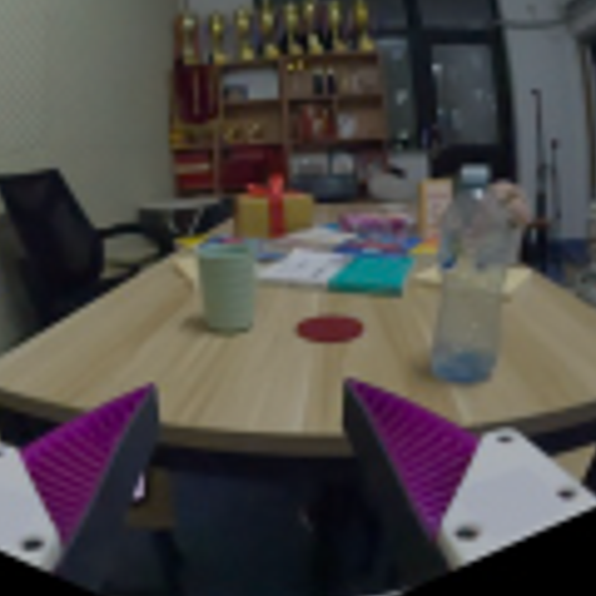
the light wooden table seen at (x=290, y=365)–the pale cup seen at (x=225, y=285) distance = 14 cm
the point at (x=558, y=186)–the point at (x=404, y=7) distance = 218 cm
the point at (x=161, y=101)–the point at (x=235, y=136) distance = 73 cm
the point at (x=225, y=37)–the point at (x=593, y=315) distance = 379 cm
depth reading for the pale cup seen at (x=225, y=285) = 56 cm
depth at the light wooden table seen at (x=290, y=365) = 51 cm
